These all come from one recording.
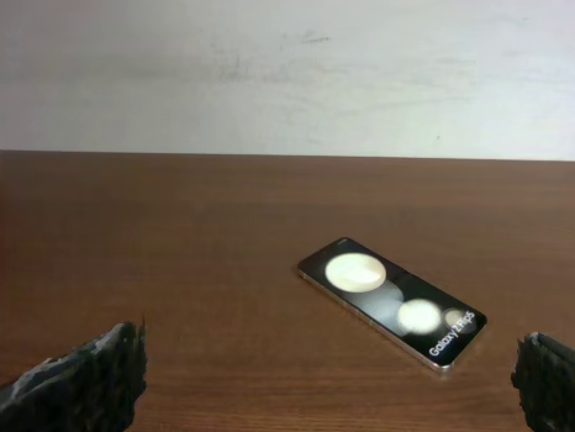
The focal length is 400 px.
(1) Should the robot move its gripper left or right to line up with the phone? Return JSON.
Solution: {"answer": "right"}
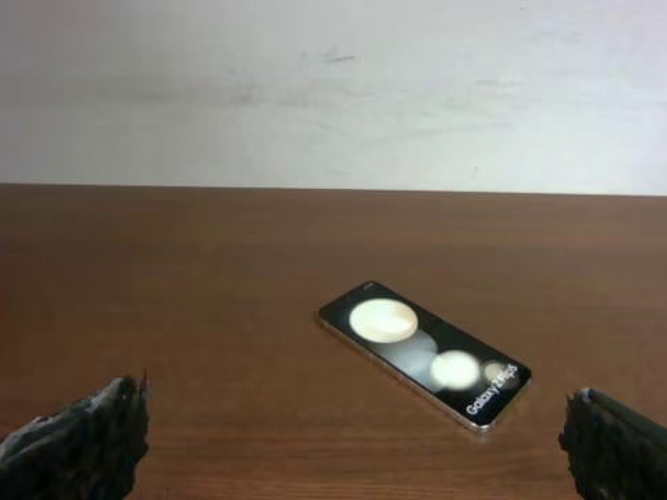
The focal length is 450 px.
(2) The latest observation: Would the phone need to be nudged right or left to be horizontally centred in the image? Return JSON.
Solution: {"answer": "left"}
